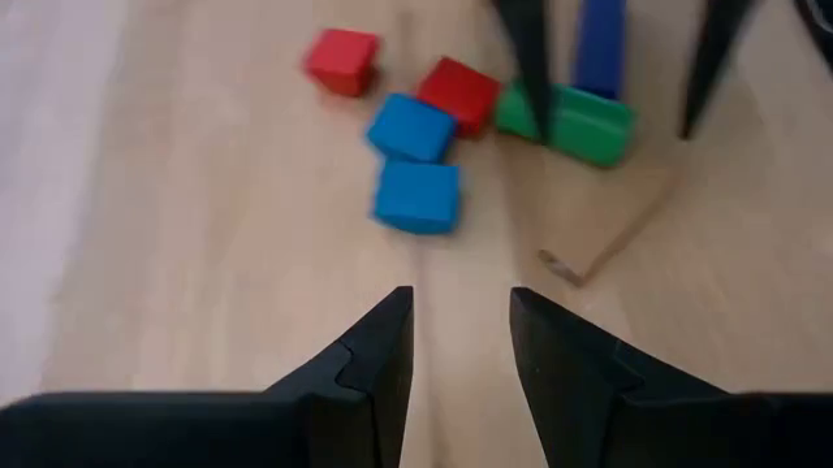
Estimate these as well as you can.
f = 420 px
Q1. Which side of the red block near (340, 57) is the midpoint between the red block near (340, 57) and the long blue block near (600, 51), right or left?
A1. Right

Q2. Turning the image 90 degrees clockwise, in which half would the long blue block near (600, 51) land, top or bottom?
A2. Bottom

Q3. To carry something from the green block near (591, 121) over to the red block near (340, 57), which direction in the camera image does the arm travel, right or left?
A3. Left

